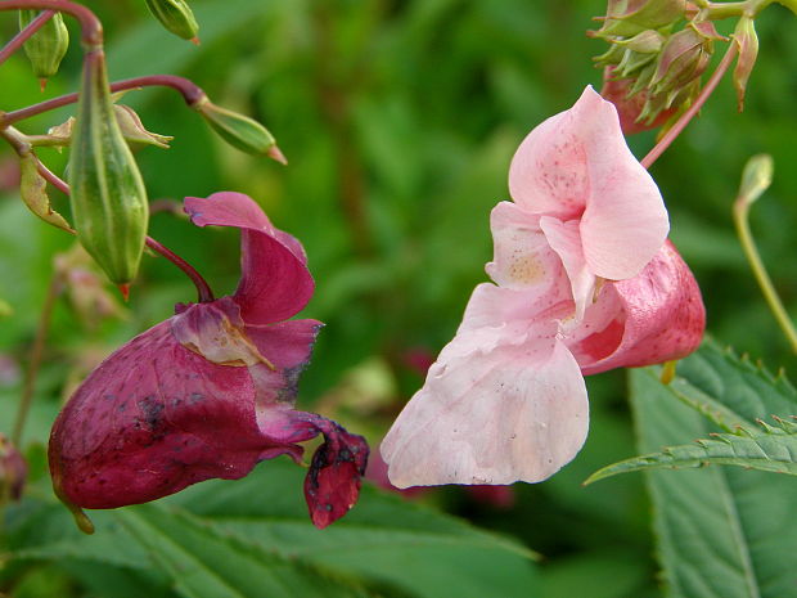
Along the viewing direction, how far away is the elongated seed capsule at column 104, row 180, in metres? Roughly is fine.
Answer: Approximately 0.14 metres.
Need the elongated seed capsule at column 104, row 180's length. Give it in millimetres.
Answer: Approximately 20 millimetres.
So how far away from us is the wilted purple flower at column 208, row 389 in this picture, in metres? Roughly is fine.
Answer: Approximately 0.15 metres.
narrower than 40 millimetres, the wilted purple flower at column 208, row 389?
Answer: Yes.
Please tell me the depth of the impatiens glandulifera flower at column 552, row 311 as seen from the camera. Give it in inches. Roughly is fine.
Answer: Approximately 6 inches.
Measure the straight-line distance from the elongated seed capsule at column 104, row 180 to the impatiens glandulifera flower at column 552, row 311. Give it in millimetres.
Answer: Approximately 50 millimetres.
